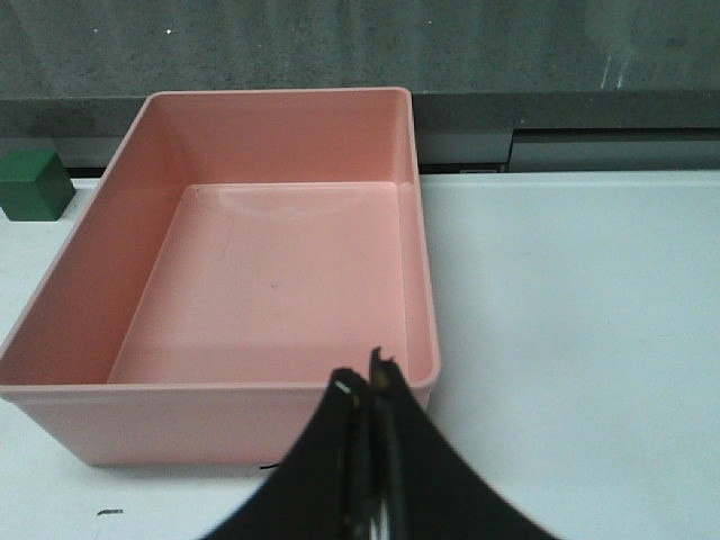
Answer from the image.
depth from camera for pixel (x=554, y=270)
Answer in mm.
480mm
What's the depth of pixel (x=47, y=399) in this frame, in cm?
29.6cm
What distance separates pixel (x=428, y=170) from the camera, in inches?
23.6in
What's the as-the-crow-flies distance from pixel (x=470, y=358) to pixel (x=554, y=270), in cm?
12.4cm
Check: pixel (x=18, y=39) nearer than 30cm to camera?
no
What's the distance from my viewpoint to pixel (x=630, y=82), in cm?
52.4cm
